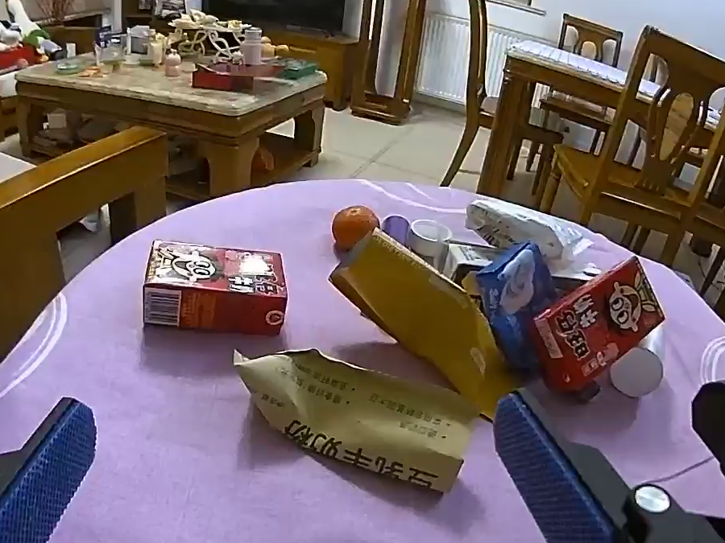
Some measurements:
Query: If my eyes are on the blue packet at pixel (516, 304) and I'm where the camera is, should I glance left or right to spot the white paper cup?
Result: right
Query: If objects were handed over in order from the top of the image to the bottom, which of the crumpled tan pouch at pixel (363, 417) or the blue packet at pixel (516, 304) would be handed over first?
Result: the blue packet
Query: Making a two-panel strip of the white paper cup and the white mug arranged as they are in the photo, which panel goes on the right, the white mug or the white paper cup?
Result: the white paper cup
